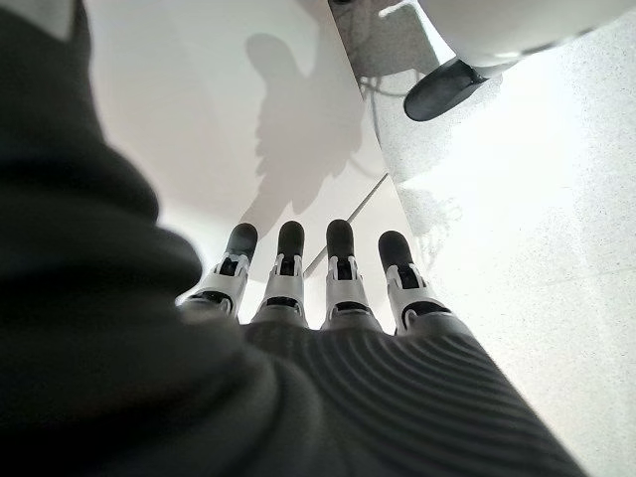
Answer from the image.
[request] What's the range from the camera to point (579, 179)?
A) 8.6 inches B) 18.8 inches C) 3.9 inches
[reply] B
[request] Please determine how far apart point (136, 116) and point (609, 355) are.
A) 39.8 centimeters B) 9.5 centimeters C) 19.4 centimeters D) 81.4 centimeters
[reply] D
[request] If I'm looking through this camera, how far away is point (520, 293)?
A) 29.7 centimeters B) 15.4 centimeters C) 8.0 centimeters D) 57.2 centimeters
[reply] D
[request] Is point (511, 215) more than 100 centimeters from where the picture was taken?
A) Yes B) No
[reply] B
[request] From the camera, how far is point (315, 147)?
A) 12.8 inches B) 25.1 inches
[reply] A
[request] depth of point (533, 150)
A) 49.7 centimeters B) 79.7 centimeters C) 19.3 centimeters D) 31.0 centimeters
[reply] A
